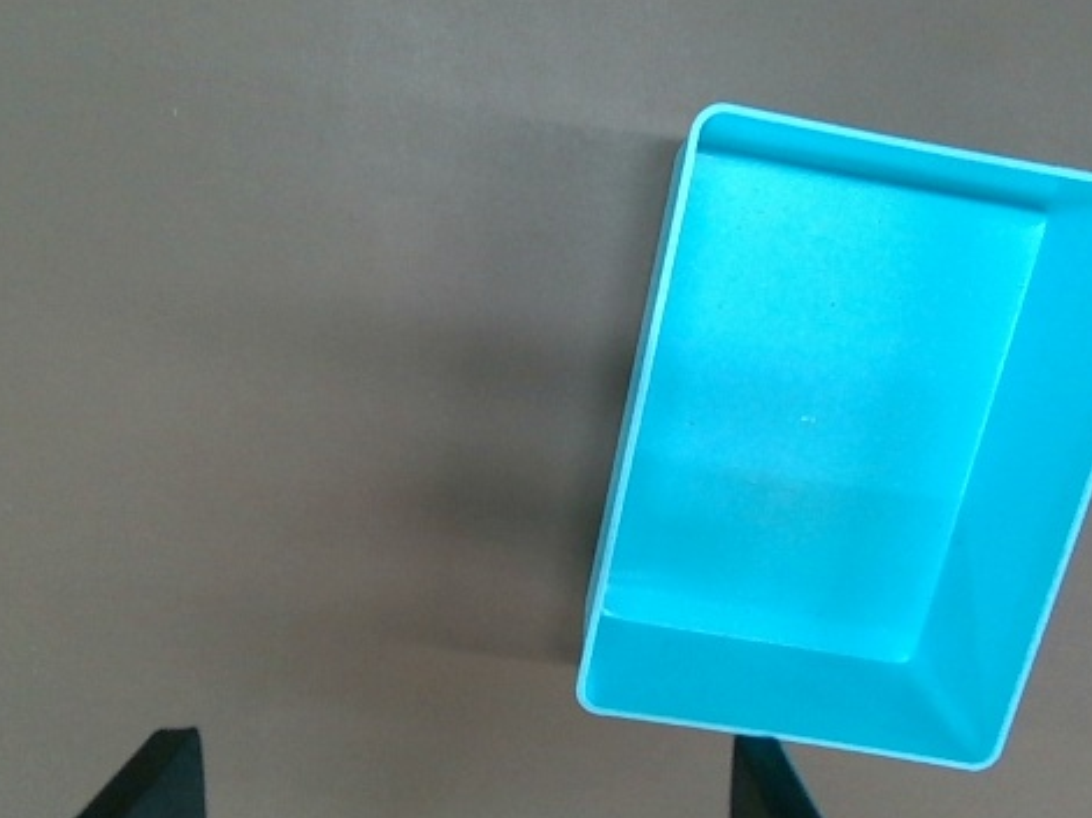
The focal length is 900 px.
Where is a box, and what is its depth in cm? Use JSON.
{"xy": [1053, 498], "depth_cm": 48.1}
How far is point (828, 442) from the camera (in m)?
0.555
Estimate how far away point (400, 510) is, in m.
0.567
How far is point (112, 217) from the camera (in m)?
0.522
